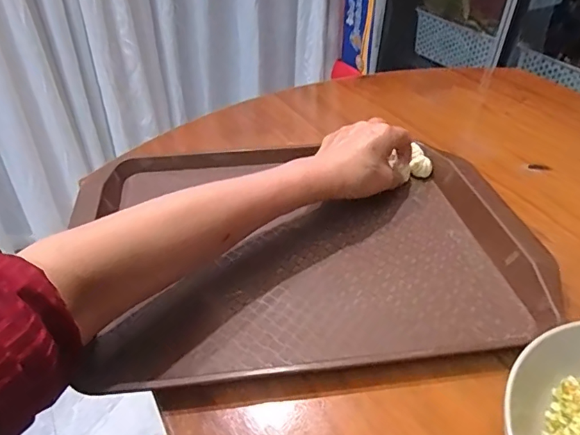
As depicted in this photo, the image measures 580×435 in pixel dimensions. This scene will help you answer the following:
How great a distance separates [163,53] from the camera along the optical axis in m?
1.445

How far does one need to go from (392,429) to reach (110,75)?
1.356m

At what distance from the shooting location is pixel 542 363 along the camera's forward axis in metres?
0.311

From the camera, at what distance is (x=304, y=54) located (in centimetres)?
173.7

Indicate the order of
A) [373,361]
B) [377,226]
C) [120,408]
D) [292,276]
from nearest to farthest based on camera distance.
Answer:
1. [373,361]
2. [292,276]
3. [377,226]
4. [120,408]

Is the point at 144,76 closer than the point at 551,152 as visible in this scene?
No

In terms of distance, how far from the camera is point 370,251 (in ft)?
1.444

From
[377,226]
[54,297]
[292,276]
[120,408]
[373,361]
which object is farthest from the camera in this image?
[120,408]

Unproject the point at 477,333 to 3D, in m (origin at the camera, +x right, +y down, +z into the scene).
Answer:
(0.150, 0.093, 0.379)

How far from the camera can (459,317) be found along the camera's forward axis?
388mm

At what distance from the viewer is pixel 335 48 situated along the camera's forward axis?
1.760 metres

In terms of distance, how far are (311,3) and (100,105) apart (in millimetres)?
834

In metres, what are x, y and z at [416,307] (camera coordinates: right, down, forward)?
(0.106, 0.075, 0.393)

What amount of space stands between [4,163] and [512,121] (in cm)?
136.3

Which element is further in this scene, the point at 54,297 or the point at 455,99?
the point at 455,99

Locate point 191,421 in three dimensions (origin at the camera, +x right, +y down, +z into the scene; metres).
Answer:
(-0.067, 0.139, 0.310)

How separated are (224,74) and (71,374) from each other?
1485 mm

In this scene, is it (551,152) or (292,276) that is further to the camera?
(551,152)

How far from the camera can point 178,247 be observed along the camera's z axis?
32.3 centimetres

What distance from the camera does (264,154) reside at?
0.555 m

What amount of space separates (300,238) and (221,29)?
1.309m

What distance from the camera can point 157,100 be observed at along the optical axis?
1502 mm

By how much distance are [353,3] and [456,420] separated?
1506 mm
